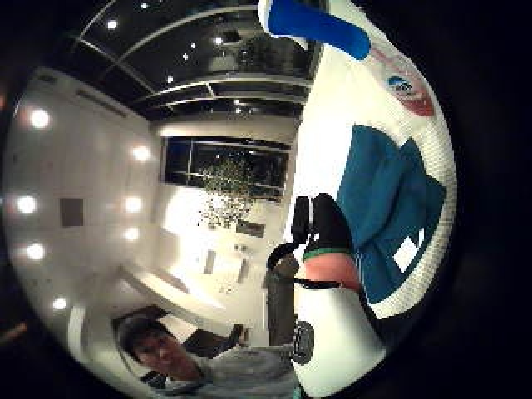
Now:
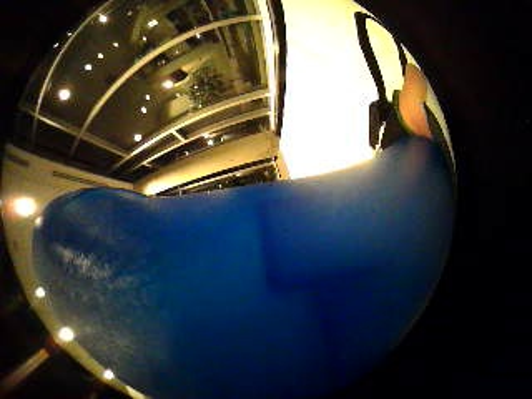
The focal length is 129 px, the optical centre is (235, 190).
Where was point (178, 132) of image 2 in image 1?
[212, 86]
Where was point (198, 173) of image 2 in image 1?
[215, 132]
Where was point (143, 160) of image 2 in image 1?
[168, 102]
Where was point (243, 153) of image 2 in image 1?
[264, 130]
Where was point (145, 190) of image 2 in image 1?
[159, 131]
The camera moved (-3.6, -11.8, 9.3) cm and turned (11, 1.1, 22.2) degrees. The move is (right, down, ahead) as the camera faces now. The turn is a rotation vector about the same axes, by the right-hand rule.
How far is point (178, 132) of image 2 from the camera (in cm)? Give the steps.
Same point in image 1: (212, 86)
Lens distortion: too large to triangulate
Depth by eye ~ 196.7 cm
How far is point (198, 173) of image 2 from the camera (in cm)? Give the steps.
Same point in image 1: (215, 132)
Lens distortion: small
Corrected for the turn = (215, 132) rotated by (-11, -1.1, -22.2) degrees = (199, 170)
Disparity in y = 170 - 173 = -3 px, too small to triangulate
Depth by eye ~ 264.7 cm
